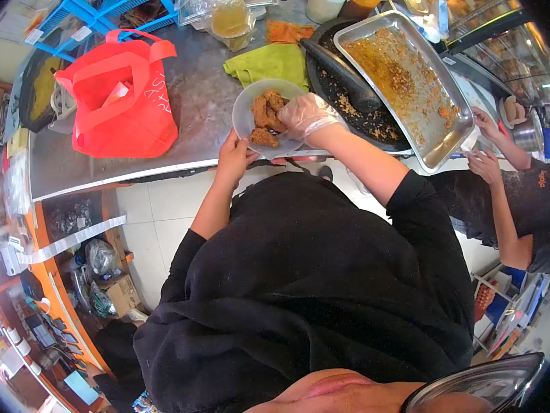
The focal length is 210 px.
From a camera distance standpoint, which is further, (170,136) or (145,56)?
(170,136)

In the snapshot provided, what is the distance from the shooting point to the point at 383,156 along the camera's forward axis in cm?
35.7

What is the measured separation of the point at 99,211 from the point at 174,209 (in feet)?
1.971

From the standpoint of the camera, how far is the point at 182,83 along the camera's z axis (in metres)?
0.445

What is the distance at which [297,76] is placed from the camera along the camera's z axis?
0.435 metres

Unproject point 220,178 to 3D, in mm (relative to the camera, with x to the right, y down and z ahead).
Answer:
(-101, -52, 383)

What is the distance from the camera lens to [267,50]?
0.434 metres

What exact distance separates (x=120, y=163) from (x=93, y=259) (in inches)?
45.38

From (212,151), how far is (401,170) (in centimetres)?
41.6

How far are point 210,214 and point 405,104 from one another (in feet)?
1.707

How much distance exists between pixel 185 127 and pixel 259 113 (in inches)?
7.31

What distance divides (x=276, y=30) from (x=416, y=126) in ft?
1.429

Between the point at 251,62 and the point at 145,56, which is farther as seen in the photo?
the point at 251,62

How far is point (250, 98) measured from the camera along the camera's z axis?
0.439 metres

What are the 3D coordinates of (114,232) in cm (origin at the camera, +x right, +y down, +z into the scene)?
(-110.1, 18.5, 114.7)

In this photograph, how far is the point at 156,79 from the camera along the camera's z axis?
0.295 meters

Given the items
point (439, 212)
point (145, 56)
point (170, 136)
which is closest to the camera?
point (145, 56)

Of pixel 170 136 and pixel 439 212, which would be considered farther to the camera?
pixel 170 136

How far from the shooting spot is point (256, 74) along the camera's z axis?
423mm

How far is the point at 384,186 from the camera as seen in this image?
0.350 metres

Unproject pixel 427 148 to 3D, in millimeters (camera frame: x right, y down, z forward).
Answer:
(390, -144, 421)

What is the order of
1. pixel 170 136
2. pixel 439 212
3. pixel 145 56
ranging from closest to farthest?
1. pixel 145 56
2. pixel 439 212
3. pixel 170 136

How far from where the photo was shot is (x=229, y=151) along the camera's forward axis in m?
0.396
